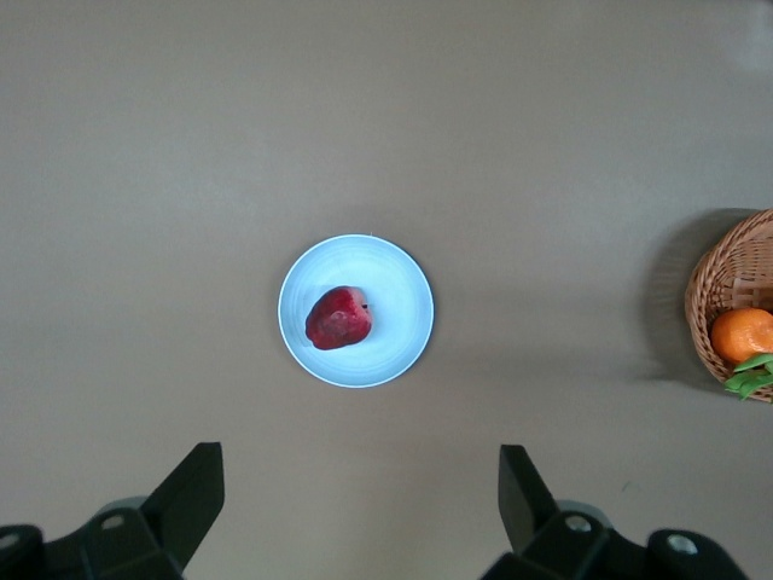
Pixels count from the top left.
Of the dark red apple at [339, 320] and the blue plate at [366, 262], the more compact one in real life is the dark red apple.
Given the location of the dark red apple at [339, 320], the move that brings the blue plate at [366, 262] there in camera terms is 0.03 meters to the left, 0.07 meters down and 0.05 meters back.
